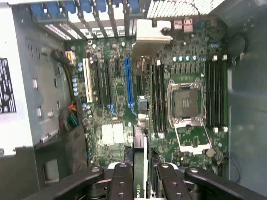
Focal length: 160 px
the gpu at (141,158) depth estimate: 5.2 inches.
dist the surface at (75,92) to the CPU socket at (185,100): 9.0 inches.
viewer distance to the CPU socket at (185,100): 13.6 inches.
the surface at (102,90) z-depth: 13.3 inches.
